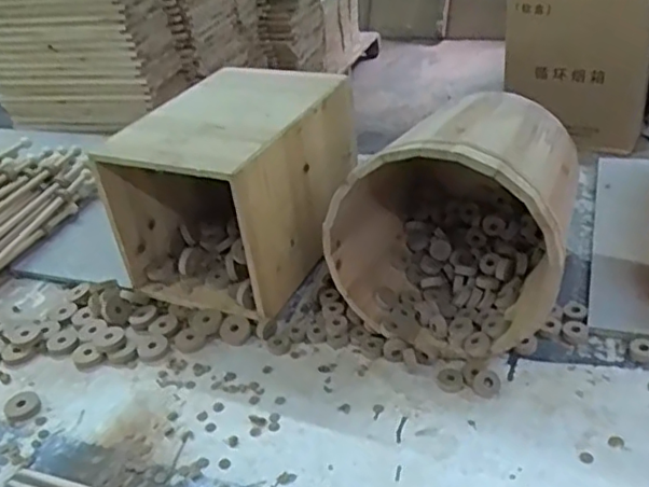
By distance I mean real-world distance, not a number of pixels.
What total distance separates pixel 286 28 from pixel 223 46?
261 millimetres

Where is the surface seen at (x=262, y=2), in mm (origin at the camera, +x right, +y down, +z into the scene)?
(-161, -627, 1679)

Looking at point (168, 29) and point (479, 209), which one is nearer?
point (479, 209)

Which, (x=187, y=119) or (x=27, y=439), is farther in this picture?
(x=187, y=119)

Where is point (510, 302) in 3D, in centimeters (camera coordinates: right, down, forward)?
(19.6, 6.2, 67.8)

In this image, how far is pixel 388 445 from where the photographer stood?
59.2cm

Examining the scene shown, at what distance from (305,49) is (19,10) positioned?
82.5 centimetres

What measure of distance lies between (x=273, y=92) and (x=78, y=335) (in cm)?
36.6

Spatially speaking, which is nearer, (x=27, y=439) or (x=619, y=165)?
(x=27, y=439)

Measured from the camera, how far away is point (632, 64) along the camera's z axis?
193.6cm

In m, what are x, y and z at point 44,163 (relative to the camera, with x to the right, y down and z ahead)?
(-0.437, -0.125, 1.007)

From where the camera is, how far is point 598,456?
21.80 inches

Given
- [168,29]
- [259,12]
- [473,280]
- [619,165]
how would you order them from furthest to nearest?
[259,12], [168,29], [619,165], [473,280]

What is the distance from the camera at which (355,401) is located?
64.0 centimetres

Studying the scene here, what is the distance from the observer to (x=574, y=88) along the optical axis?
2043mm

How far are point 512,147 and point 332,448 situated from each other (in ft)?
1.059

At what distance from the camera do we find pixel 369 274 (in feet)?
2.361

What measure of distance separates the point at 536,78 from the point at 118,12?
1.400m

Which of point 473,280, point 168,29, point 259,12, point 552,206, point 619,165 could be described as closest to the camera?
point 552,206

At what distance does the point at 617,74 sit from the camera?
6.402ft

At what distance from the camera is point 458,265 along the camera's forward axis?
0.736 m

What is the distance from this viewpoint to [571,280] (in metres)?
0.752

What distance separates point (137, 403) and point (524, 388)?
1.284ft
